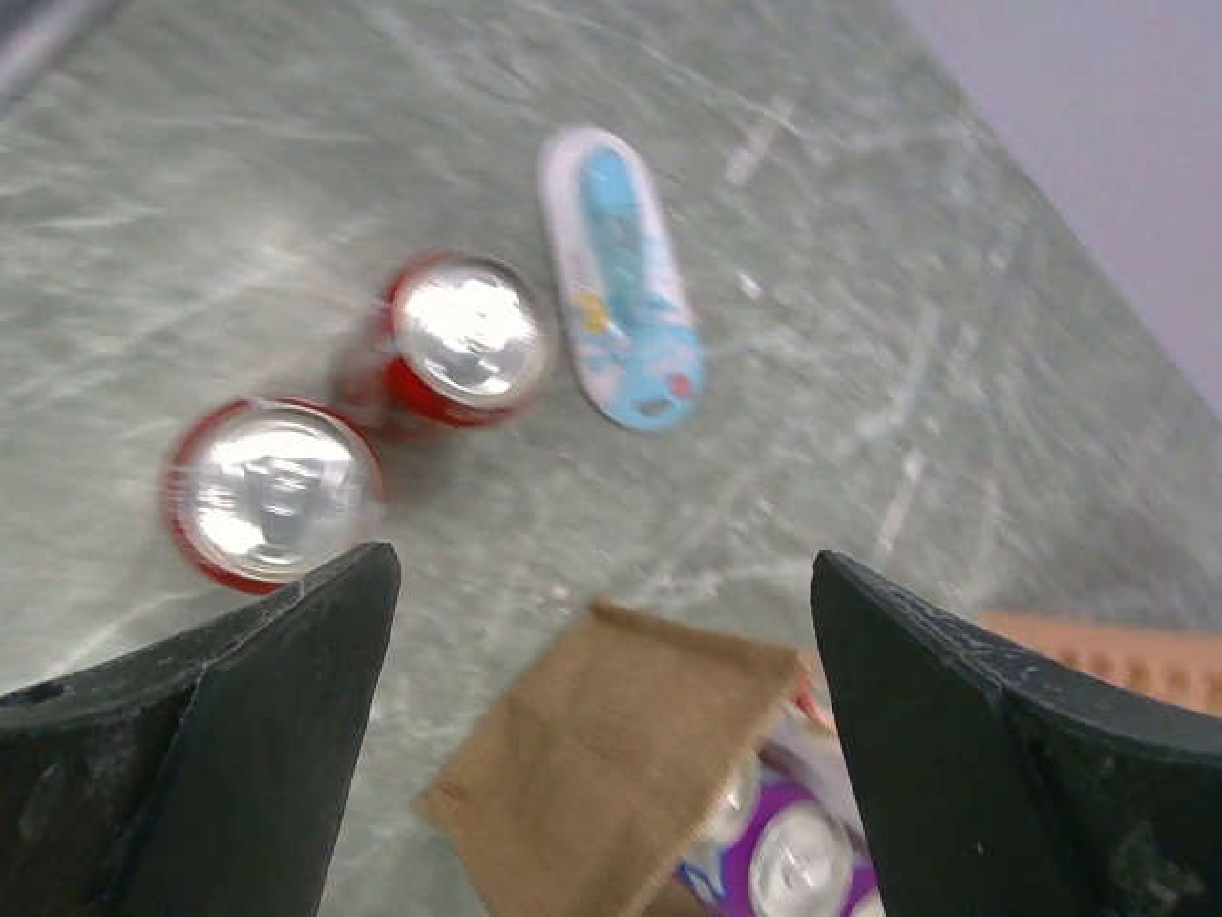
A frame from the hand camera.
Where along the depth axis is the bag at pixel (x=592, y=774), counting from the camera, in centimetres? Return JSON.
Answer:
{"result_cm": 28.3}
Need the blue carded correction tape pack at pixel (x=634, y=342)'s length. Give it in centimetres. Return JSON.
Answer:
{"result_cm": 17.2}
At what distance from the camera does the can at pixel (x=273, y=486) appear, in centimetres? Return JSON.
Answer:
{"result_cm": 22.6}
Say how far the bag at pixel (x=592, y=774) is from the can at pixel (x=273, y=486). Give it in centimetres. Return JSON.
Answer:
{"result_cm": 15.7}
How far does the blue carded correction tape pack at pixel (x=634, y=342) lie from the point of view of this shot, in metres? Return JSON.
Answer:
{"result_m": 0.418}
